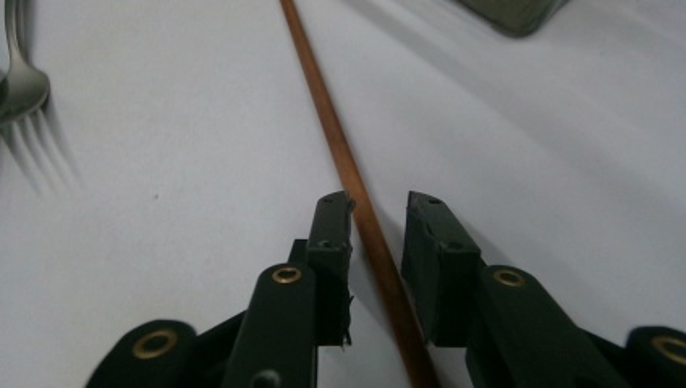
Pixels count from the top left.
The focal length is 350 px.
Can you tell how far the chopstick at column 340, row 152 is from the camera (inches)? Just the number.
4.9
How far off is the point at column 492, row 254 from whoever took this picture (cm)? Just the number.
11.0
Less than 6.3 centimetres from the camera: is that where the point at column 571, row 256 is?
No.
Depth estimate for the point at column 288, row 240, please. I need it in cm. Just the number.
11.5
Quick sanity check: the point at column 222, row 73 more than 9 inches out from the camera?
No.
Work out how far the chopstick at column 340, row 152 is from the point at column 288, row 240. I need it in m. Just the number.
0.036
